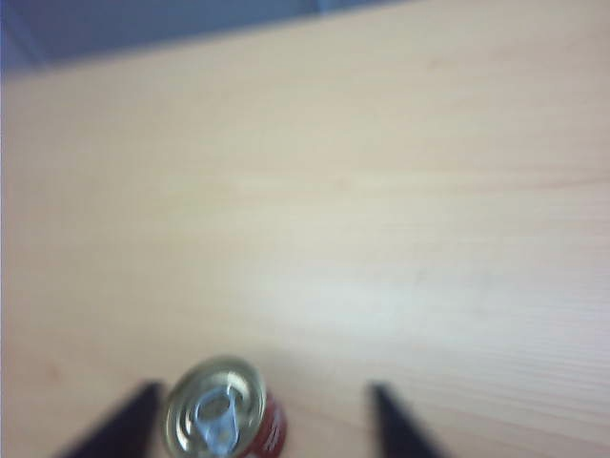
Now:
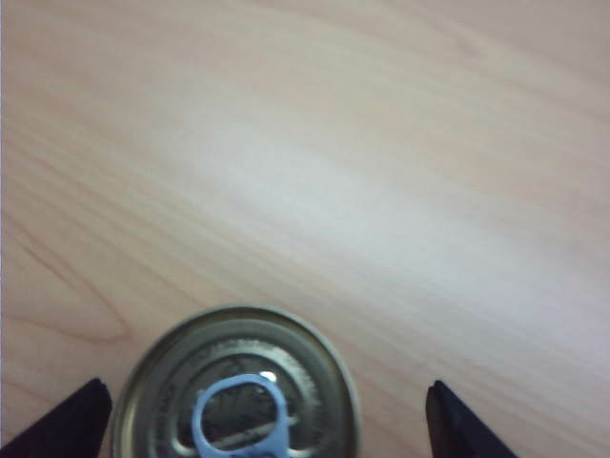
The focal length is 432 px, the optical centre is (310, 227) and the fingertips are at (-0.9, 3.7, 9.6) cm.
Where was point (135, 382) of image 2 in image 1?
[172, 396]
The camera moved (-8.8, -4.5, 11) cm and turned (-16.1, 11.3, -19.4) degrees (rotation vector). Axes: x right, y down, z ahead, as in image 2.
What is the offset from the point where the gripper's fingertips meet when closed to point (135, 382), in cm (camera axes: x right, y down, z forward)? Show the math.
Match in image 1: (172, 396)
Lens distortion: small
Corrected for the turn = (172, 396) rotated by (16.1, -11.3, 19.4) degrees = (51, 207)
Parallax in y = 207 - 382 = -175 px
Pixels from centre = 207 - 227 = -20 px
Depth = (focal length * move down - pixels from centre * move ahead) / parallax = (432 * (-4.5) - (-20) * 11) / (-175) = (-1944 - (-220)) / (-175) = -1724 / (-175) = 9.9 cm
Right of the camera = (x - centre x) * depth / focal length = (135 - 310) * 9.9 / 432 = -4.0 cm
Down from the camera = (y - centre y) * depth / focal length = (382 - 227) * 9.9 / 432 = 3.6 cm
From the fingertips = (right, down, depth) - fingertips = (-4.0, 3.6, 9.9) - (-0.9, 3.7, 9.6) = (-3.1, -0.1, 0.3) cm
Is that point where the fingertips would close? maybe
